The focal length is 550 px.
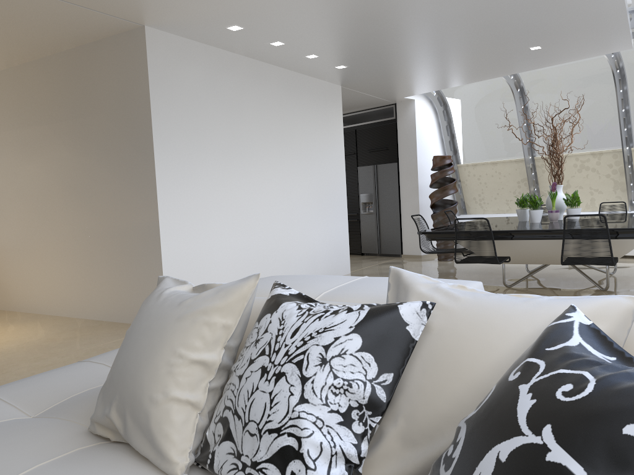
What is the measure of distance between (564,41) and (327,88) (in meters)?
3.19

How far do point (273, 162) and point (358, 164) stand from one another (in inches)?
172

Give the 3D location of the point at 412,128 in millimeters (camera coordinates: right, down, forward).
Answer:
(1748, -1985, 10032)

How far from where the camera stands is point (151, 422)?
1424mm

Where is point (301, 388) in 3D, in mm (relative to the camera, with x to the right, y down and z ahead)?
(-34, 336, 1220)

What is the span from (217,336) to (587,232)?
4695 mm

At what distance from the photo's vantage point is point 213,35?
5.61 m

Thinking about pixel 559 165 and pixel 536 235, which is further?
pixel 559 165

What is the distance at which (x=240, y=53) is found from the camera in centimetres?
632

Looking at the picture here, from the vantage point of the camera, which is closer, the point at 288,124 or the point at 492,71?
the point at 288,124

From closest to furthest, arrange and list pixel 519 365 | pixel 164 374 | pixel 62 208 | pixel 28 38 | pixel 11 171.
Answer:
pixel 519 365 → pixel 164 374 → pixel 28 38 → pixel 62 208 → pixel 11 171

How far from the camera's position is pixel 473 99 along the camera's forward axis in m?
10.1

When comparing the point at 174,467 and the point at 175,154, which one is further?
the point at 175,154

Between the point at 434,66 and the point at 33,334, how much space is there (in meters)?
5.86

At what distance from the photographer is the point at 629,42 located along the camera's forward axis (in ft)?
22.2

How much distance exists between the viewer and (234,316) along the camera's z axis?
1.53 meters

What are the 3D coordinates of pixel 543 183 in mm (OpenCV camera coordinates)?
(4005, -959, 9718)

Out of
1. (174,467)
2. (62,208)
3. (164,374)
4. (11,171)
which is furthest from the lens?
(11,171)

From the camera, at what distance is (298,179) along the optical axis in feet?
24.2

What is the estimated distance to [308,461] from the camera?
1.14 m

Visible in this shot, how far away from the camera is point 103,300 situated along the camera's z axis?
5862 millimetres

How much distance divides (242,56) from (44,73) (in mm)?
2183

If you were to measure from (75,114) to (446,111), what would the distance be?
6959 millimetres
